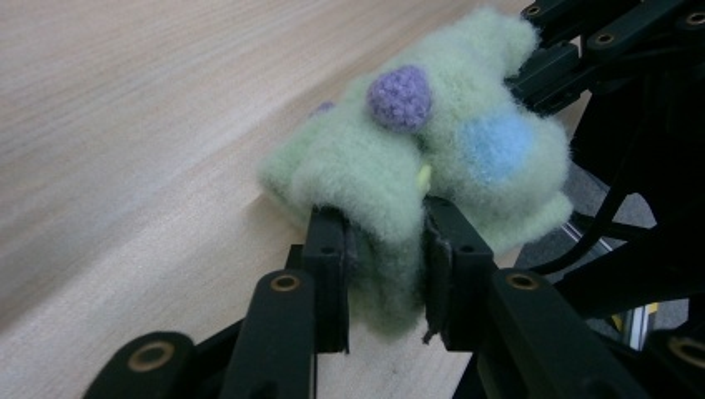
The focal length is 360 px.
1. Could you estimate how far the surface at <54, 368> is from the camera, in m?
0.080 m
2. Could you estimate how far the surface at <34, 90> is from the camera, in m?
0.102 m
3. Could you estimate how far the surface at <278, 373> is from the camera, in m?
0.049 m
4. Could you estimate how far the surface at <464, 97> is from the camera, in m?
0.085 m
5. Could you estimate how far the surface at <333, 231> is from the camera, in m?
0.076 m
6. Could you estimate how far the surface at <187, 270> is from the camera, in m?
0.099 m
